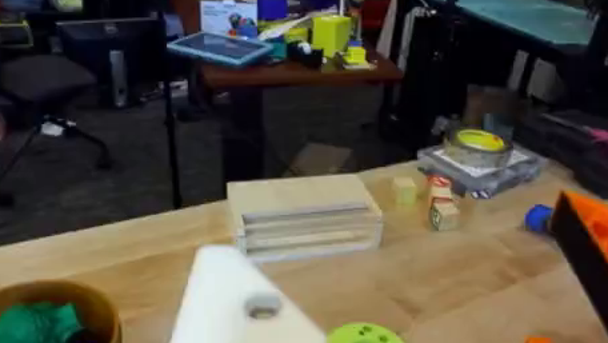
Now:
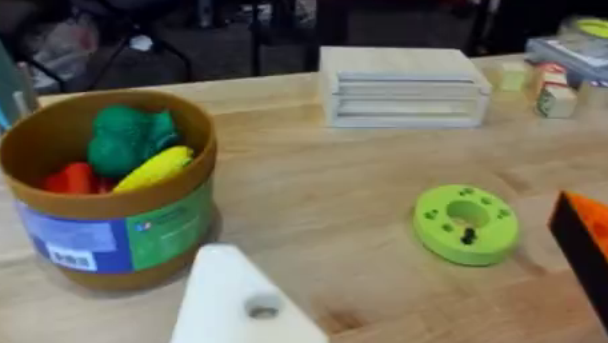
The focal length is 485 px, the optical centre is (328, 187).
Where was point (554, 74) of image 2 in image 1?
[440, 187]
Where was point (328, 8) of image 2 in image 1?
[242, 100]
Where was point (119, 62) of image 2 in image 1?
[29, 150]
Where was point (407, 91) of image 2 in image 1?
[310, 222]
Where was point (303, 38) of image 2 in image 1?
[220, 114]
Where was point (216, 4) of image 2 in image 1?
[131, 84]
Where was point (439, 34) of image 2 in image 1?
[353, 102]
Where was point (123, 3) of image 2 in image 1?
[31, 95]
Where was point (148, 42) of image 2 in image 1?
[60, 127]
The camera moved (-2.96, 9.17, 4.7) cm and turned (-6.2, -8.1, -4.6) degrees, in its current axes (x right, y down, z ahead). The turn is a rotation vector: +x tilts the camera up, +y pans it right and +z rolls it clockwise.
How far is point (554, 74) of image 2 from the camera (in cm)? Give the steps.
In image 1: (440, 187)
Lens distortion: small
Corrected for the turn = (440, 187) rotated by (6.2, 8.1, 4.6) degrees = (518, 145)
Parallax in y = 145 - 74 = 71 px
Pixels from centre = 145 - 187 = -42 px
Depth = (focal length × move down - pixels from centre × move ahead) / parallax = (485 × 9.17 - (-42) × 4.7) / 71 = (4447.45 - (-197.4)) / 71 = 4644.85 / 71 = 65.4 cm
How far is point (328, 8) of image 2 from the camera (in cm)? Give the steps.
In image 1: (242, 100)
Lens distortion: small
Corrected for the turn = (242, 100) rotated by (6.2, 8.1, 4.6) degrees = (320, 42)
Parallax in y = 42 - 8 = 34 px
Pixels from centre = 42 - 187 = -145 px
Depth = (focal length × move down - pixels from centre × move ahead) / parallax = (485 × 9.17 - (-145) × 4.7) / 34 = (4447.45 - (-681.5)) / 34 = 5128.95 / 34 = 150.9 cm
